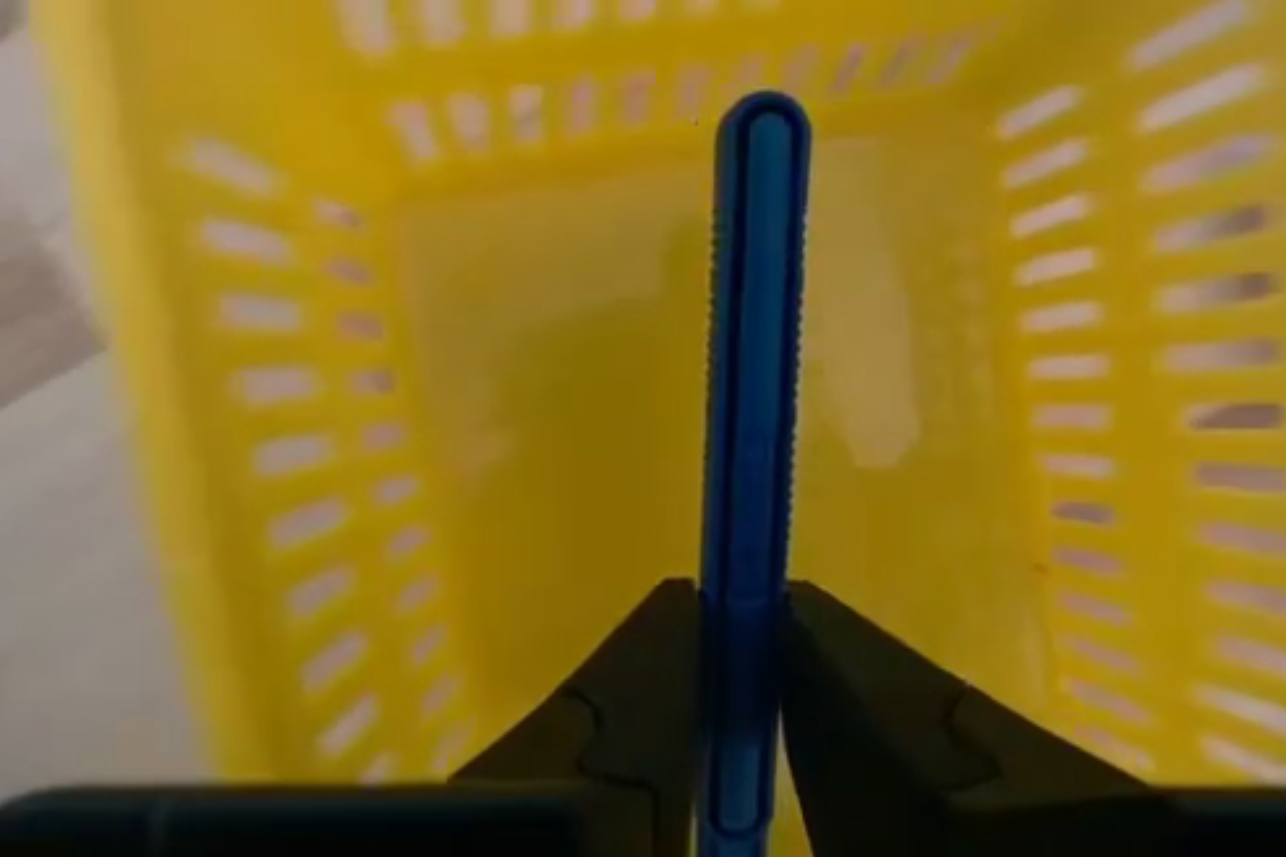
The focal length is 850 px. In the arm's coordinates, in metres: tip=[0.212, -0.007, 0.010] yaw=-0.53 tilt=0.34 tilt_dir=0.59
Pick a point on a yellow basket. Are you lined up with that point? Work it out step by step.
Yellow basket: pixel (607, 393)
Where the gripper would land: (741, 625)
Offset right in the image ~ -0.016 m
Offset up in the image ~ 0.031 m
Image right, in the arm's axes = (cos(yaw), sin(yaw)) = (cos(-0.53), sin(-0.53)) = (0.863, -0.506)
Image up, in the arm's axes = (-sin(yaw), cos(yaw)) = (0.506, 0.863)
Move = offset right * image right + offset up * image up = -0.016 * (0.863, -0.506) + 0.031 * (0.506, 0.863) = (0.002, 0.035) m
New position = tip + move = (0.212, -0.007) + (0.002, 0.035) = (0.214, 0.028) m
Length of the move = sqrt(0.002**2 + 0.035**2) = 0.035 m
Lined up (within 0.02 m)? 0.035 >= 0.02, so no
